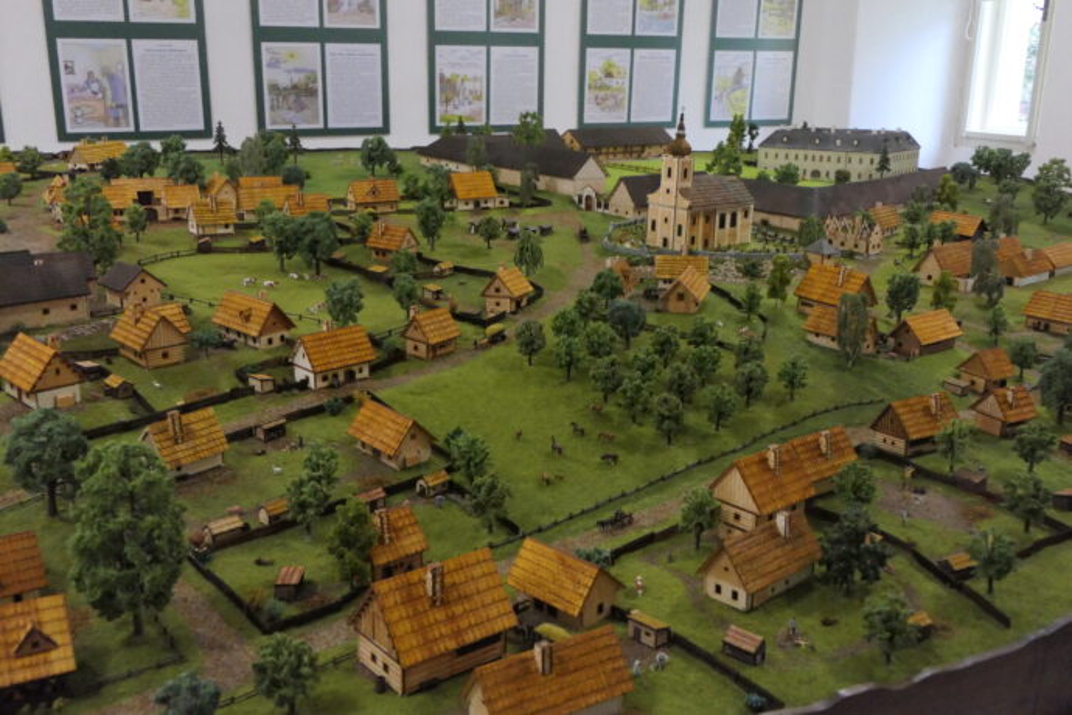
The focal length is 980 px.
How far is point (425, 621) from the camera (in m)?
0.982
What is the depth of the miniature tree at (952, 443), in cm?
142.0
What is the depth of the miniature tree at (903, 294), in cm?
231.5
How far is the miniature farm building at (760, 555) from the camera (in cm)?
111.3
